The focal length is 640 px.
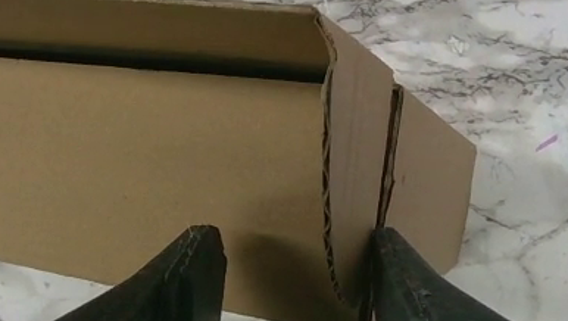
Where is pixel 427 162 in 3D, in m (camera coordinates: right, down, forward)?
(0.046, 0.001, 0.204)

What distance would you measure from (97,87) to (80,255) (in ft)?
0.150

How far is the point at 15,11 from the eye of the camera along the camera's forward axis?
0.526 ft

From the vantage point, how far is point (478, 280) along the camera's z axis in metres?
0.312

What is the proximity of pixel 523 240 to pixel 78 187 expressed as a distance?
0.217 m

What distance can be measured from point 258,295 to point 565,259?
0.200 meters

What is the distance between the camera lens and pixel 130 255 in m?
0.171

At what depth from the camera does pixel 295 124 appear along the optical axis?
0.154 metres

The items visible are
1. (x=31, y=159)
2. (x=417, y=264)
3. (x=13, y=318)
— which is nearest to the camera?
(x=417, y=264)

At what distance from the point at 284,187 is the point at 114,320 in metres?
0.070

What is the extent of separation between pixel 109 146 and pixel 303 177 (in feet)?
0.183

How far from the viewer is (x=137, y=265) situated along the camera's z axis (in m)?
0.170

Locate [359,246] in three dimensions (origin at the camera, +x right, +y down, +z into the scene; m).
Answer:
(0.018, 0.020, 0.150)

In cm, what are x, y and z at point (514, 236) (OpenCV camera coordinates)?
(11.3, 3.7, 30.7)

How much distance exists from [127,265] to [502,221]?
20.3 cm

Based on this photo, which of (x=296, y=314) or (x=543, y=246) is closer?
(x=296, y=314)

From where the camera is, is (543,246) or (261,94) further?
(543,246)

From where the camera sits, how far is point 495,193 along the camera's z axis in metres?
0.311

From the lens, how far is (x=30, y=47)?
0.623 ft

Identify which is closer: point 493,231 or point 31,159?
point 31,159

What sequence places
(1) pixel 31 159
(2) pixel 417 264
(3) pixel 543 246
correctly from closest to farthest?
(2) pixel 417 264 → (1) pixel 31 159 → (3) pixel 543 246

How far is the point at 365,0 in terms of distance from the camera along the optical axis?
1.110ft

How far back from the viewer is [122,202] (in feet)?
0.563
